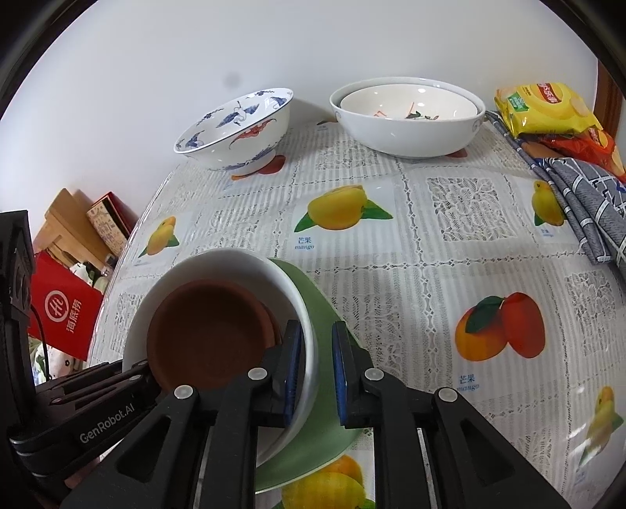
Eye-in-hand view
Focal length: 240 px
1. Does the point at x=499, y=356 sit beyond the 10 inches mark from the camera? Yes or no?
No
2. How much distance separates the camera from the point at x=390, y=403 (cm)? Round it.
6 centimeters
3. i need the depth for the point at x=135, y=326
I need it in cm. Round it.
11 centimeters
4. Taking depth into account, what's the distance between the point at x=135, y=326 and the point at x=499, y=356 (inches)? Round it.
9 inches
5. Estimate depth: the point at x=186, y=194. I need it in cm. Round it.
32 centimeters
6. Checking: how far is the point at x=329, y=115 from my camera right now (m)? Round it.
0.35 meters
